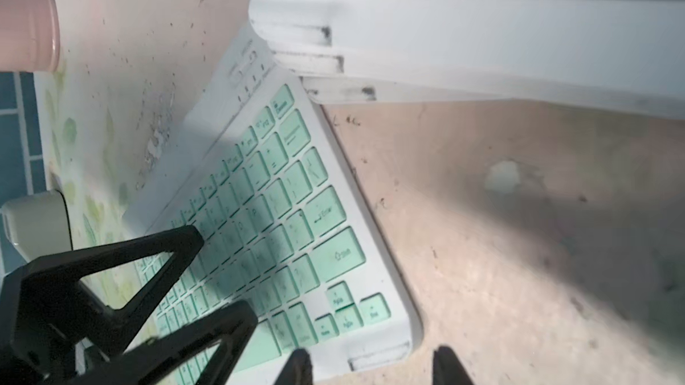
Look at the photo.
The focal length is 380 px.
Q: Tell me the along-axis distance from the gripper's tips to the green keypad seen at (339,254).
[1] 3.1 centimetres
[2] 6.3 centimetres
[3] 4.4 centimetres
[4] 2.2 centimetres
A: [2] 6.3 centimetres
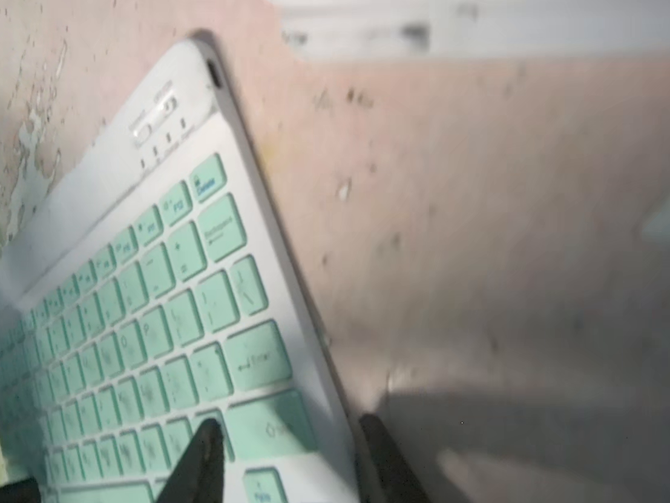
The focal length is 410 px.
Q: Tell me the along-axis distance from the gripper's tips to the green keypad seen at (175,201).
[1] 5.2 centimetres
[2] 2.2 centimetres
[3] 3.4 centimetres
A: [1] 5.2 centimetres
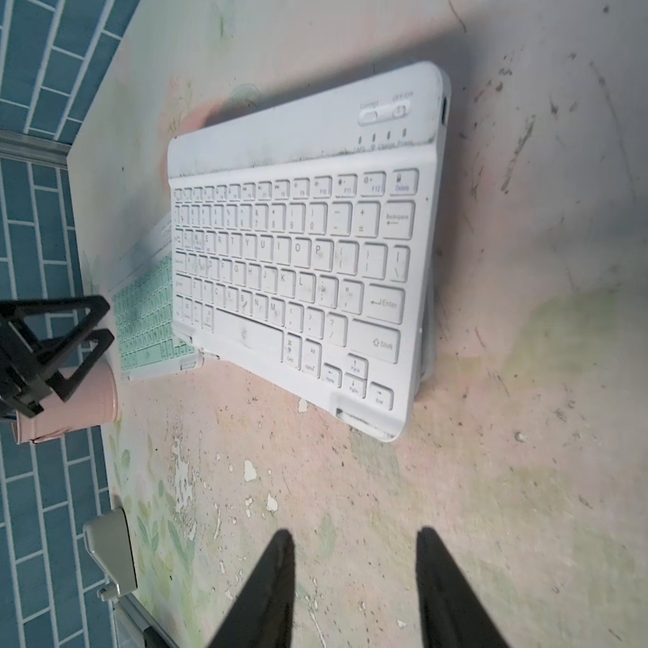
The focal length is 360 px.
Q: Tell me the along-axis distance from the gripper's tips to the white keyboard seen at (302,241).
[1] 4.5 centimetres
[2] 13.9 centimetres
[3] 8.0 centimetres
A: [2] 13.9 centimetres
